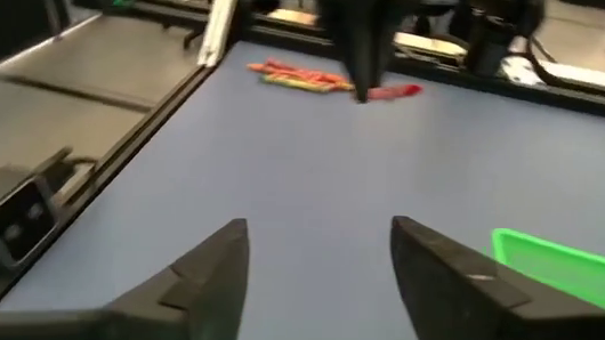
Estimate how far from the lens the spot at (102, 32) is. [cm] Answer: about 234.5 centimeters
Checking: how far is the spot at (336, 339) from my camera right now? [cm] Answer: about 22.7 centimeters
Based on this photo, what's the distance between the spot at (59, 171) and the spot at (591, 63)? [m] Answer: about 3.846 meters
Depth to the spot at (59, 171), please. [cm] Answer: about 25.1 centimeters
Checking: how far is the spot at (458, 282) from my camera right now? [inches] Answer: about 2.8 inches
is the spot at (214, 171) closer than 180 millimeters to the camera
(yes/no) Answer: no
